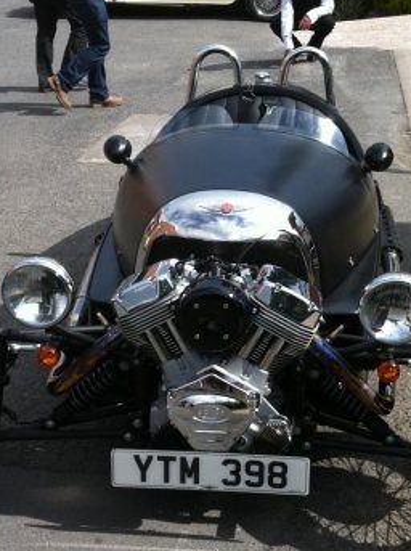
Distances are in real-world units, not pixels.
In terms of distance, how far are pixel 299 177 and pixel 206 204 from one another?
0.61 meters

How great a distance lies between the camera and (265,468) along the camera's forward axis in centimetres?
345

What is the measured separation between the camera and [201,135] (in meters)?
4.44

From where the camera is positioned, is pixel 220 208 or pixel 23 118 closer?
pixel 220 208

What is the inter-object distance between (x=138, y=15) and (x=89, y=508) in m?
13.8

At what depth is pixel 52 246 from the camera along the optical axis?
646 centimetres

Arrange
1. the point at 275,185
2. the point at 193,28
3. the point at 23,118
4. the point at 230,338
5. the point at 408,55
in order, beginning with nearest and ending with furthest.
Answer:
the point at 230,338
the point at 275,185
the point at 23,118
the point at 408,55
the point at 193,28

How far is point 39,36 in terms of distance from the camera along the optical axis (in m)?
10.4

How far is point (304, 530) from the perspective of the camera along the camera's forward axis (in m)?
3.68

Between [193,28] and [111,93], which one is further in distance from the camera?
[193,28]

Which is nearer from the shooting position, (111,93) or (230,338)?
(230,338)

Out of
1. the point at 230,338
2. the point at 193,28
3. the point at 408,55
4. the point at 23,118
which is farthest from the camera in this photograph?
the point at 193,28

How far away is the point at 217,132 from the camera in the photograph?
14.6 feet

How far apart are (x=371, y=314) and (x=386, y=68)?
882cm

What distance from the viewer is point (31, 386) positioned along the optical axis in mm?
4764

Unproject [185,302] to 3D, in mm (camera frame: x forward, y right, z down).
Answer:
(3315, -62, 86)

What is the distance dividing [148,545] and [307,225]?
50.5 inches

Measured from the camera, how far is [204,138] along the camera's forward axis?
14.4 ft

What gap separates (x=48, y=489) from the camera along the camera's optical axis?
13.0 ft

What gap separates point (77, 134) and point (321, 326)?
5853 millimetres

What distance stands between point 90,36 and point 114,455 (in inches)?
268

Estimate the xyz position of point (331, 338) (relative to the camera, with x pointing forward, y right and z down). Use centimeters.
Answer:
(373, 45, 22)

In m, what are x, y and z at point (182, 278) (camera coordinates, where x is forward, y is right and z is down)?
(3.40, -0.07, 0.01)
